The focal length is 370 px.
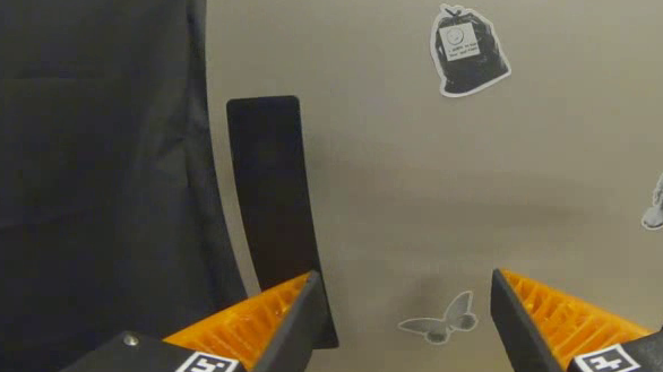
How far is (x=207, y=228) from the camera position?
1037 mm

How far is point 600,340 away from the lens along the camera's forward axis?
82 millimetres

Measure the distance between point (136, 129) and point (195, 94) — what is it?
21.5 centimetres

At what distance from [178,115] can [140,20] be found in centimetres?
33.7

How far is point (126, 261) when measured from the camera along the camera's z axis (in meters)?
0.88

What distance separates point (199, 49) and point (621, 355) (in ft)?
3.85

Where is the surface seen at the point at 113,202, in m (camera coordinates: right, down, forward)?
(-0.581, 0.080, 0.864)

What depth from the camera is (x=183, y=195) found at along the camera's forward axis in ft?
3.33

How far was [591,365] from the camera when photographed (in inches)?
2.62

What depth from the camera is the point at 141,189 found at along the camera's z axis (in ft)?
3.03

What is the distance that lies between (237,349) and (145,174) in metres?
0.96

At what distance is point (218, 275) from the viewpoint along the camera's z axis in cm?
105.7

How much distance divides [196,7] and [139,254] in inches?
33.36

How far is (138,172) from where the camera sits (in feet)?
3.01

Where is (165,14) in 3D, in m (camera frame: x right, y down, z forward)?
(-0.530, -0.542, 0.921)

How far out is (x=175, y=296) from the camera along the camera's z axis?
0.97m

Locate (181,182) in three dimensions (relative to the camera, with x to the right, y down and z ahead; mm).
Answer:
(-432, 6, 1010)
